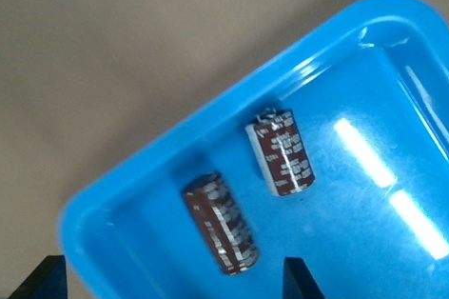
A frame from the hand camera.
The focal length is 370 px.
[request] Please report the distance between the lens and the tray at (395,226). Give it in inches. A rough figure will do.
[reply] 9 inches
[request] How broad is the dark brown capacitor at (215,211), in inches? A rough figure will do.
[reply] 1 inch
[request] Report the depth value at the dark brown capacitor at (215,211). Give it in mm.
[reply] 221 millimetres
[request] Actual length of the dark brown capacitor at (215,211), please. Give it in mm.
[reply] 63 millimetres
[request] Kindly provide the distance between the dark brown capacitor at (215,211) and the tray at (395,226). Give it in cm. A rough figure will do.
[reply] 12 centimetres
